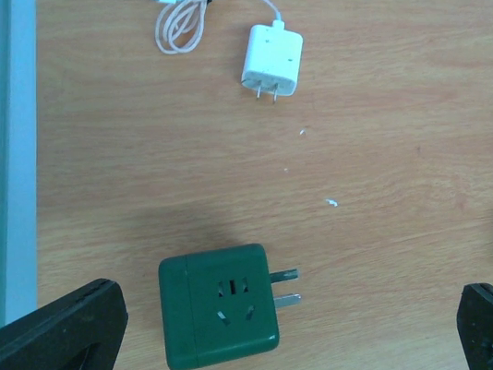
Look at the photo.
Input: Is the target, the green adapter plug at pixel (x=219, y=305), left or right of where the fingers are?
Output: left
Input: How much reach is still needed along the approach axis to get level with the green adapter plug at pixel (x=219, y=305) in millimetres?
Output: approx. 65 millimetres
